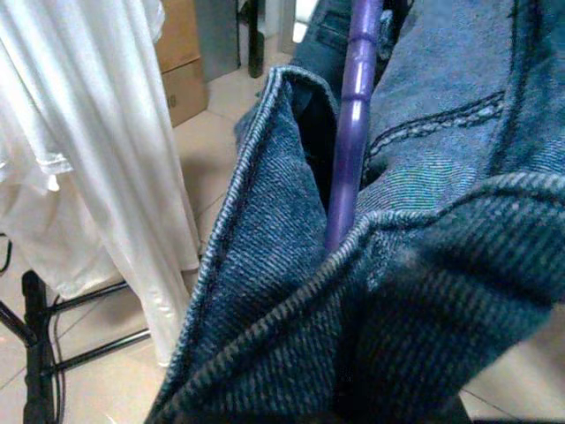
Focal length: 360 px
In this image, the depth of the spot at <38, 71> is roughly 13.1 in.
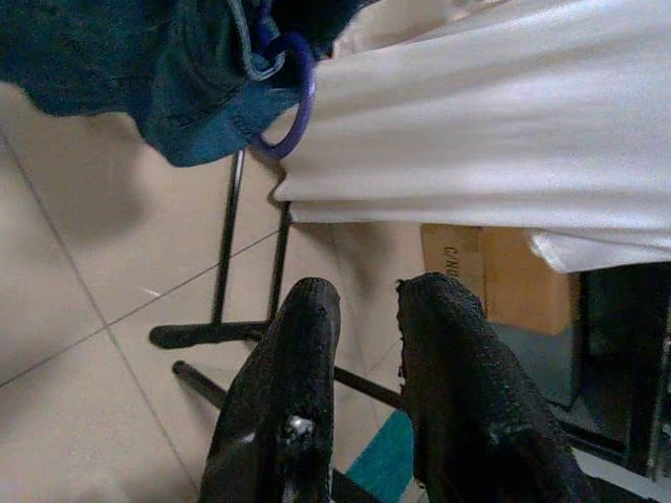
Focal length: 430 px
In this image, the depth of the spot at <520, 204> is roughly 21.1 in.
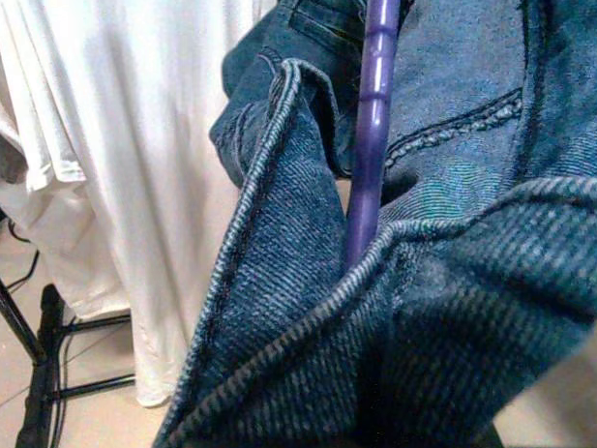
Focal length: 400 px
In this image, the depth of the spot at <453, 103> is roughly 4.2 in.
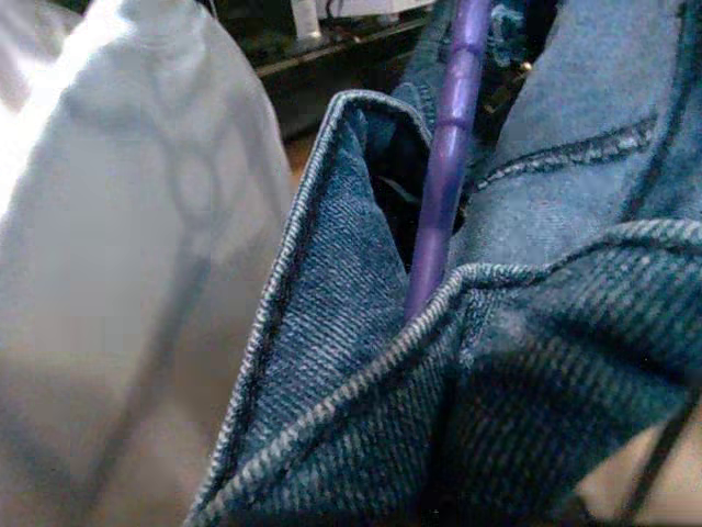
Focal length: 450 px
In this image, the depth of the spot at <427, 248> is roughly 3.6 in.
